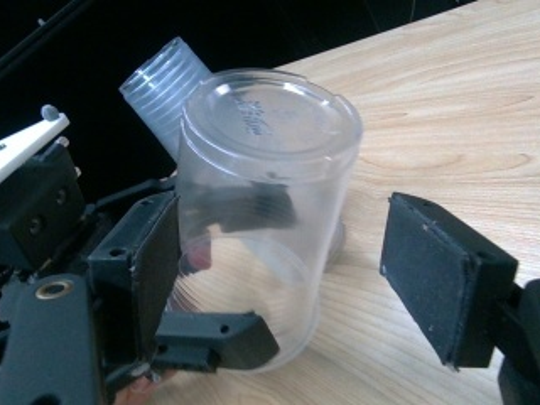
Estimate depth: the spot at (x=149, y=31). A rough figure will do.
124 centimetres.

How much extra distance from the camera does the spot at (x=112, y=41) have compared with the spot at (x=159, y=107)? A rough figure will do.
95 centimetres.

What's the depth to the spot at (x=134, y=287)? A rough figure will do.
7 centimetres.

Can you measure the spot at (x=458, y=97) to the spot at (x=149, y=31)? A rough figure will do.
119 centimetres.

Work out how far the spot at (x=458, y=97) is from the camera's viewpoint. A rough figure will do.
33 centimetres.

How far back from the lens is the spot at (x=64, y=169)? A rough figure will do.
17 centimetres.

